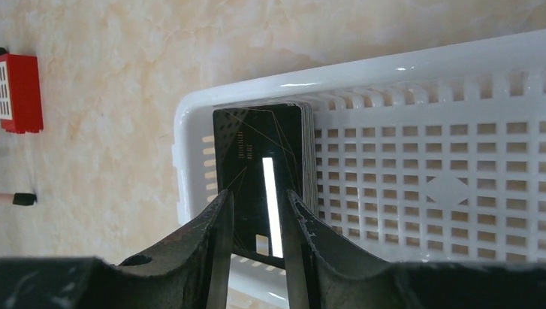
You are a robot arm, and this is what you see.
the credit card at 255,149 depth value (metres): 0.173
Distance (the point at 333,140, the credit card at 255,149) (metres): 0.041
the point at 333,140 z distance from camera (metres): 0.170
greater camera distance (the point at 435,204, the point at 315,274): point at 435,204
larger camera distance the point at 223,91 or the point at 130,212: point at 130,212
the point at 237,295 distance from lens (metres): 0.232
